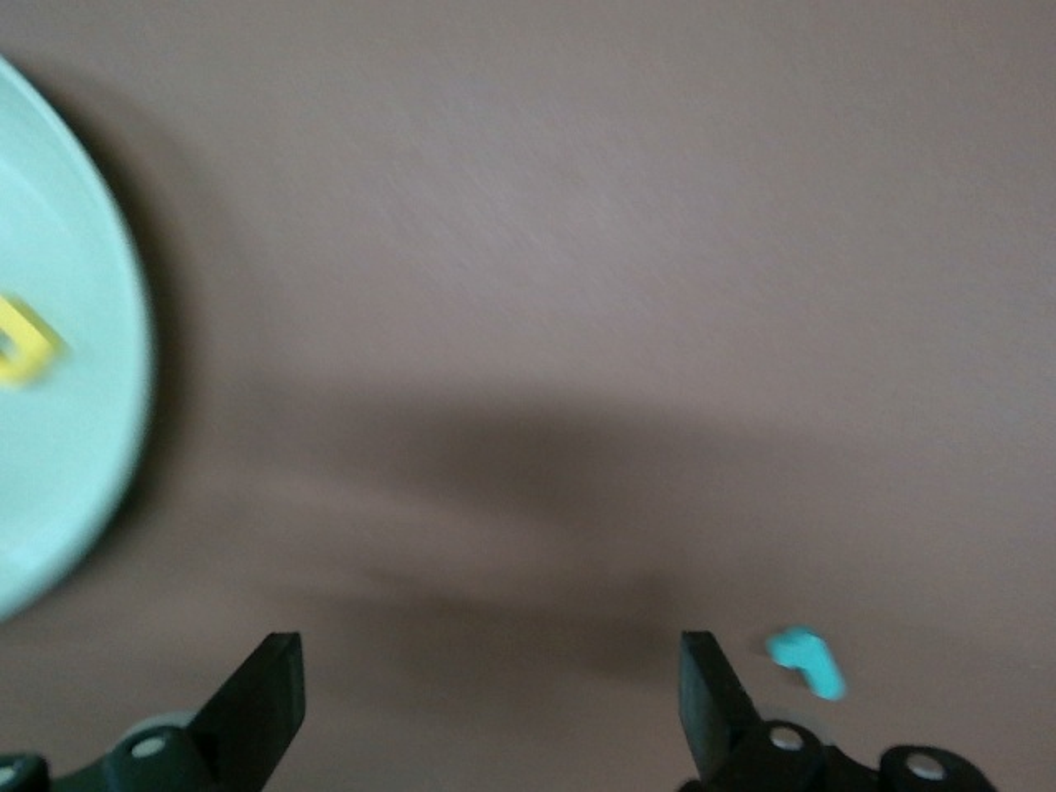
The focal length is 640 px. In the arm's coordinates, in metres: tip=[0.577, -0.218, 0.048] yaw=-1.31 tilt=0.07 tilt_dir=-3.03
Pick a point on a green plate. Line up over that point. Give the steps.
Green plate: at (75, 419)
Where the gripper would land: (505, 555)
Error right in the image ≈ -0.139 m
Error up in the image ≈ 0.053 m
Image right, in the arm's axes = (cos(yaw), sin(yaw)) = (cos(-1.31), sin(-1.31)) = (0.258, -0.966)
Image up, in the arm's axes = (-sin(yaw), cos(yaw)) = (0.966, 0.258)
Move = error right × image right + error up × image up = -0.139 × (0.258, -0.966) + 0.053 × (0.966, 0.258) = (0.015, 0.148) m
New position = tip + move = (0.577, -0.218) + (0.015, 0.148) = (0.592, -0.070) m
Distance to move = √(0.015² + 0.148²) = 0.149 m
Lined up before the move (within 0.02 m)? 0.149 ≥ 0.02, so no
